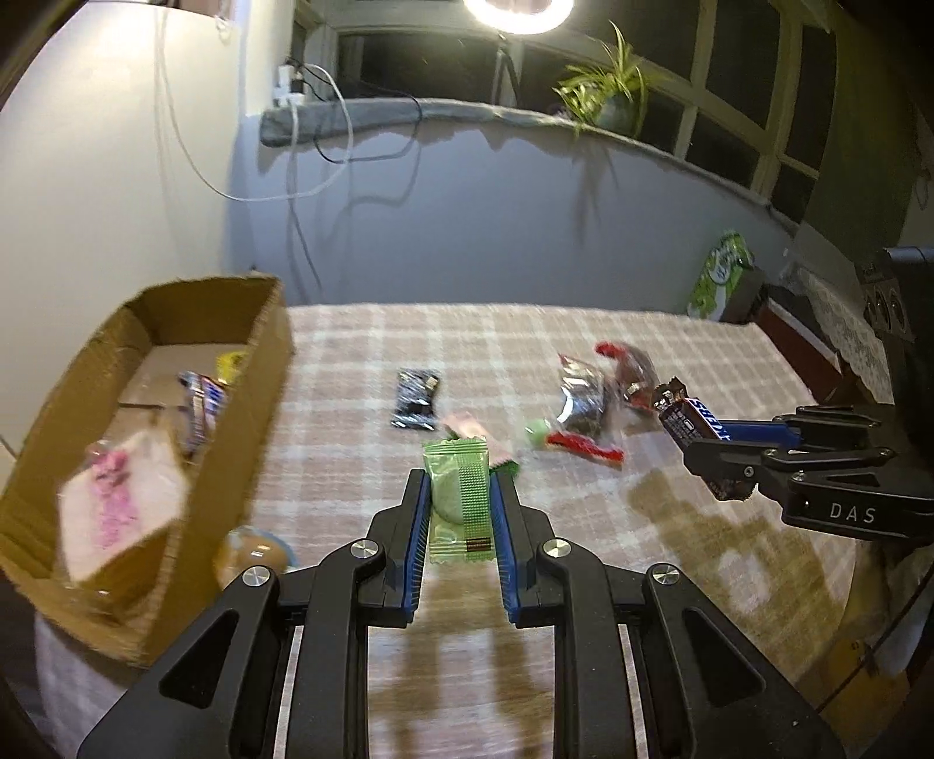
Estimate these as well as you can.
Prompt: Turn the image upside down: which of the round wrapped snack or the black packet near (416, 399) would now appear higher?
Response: The round wrapped snack

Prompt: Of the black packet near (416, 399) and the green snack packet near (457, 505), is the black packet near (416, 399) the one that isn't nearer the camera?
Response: Yes

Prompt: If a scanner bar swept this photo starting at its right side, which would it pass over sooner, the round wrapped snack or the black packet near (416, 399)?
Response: The black packet

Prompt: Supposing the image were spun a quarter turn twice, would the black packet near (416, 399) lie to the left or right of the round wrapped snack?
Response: Left

